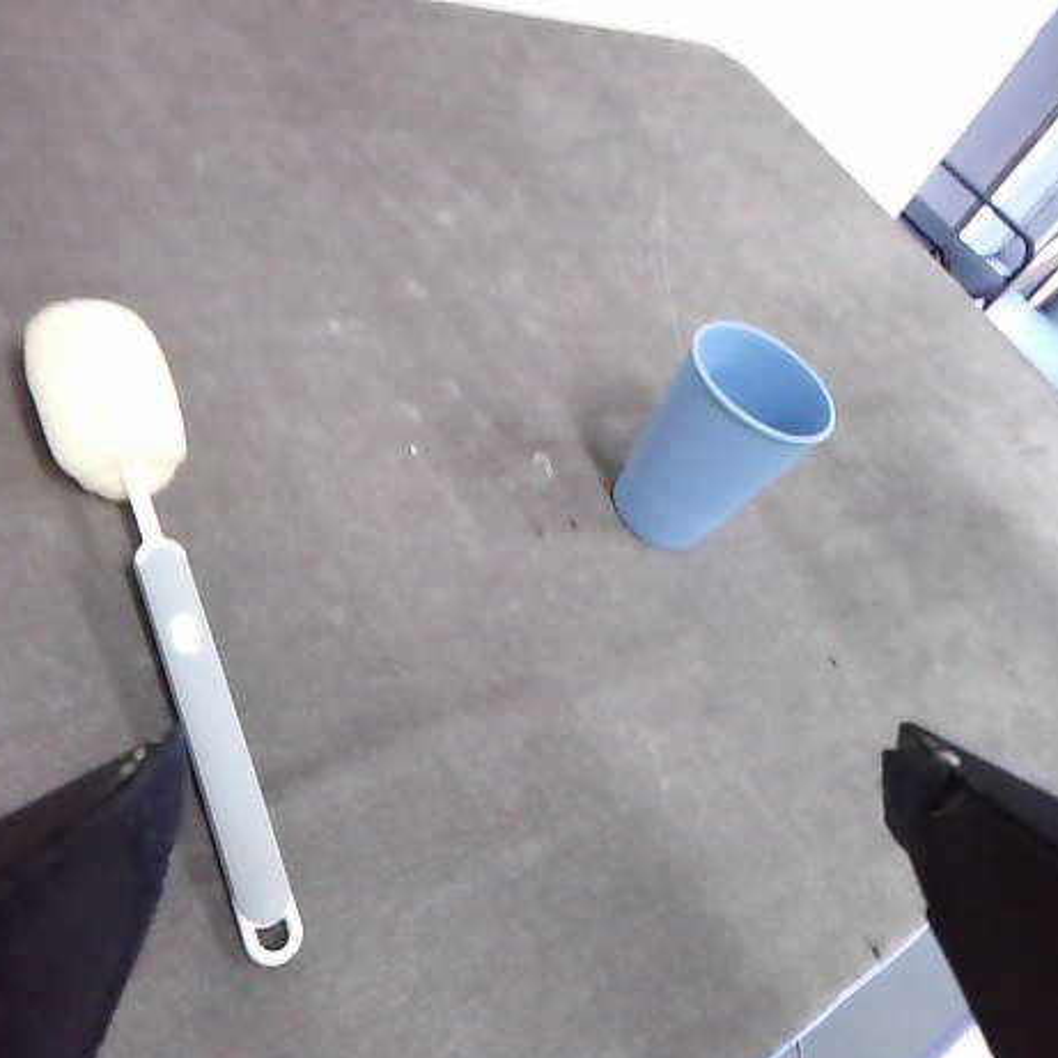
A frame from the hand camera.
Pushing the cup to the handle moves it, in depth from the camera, closer
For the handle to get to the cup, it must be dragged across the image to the right.
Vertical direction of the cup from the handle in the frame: up
